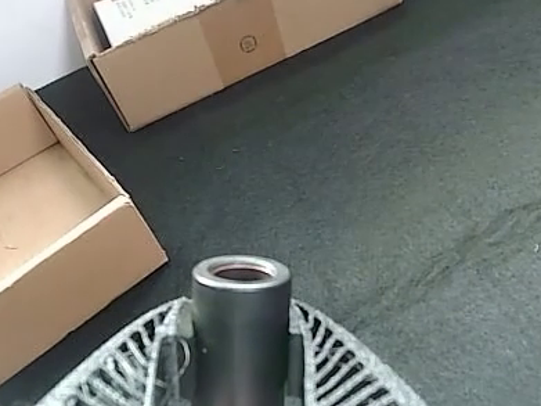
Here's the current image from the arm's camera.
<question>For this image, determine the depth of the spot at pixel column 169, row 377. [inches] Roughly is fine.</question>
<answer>4</answer>
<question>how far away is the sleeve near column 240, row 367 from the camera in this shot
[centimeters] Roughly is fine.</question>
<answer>12</answer>
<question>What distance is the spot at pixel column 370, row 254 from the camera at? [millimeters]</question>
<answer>262</answer>
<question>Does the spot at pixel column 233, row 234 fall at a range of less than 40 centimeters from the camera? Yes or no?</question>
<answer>yes</answer>
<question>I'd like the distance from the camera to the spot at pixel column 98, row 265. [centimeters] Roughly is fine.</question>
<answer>26</answer>
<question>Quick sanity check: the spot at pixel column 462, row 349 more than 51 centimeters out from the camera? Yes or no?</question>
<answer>no</answer>
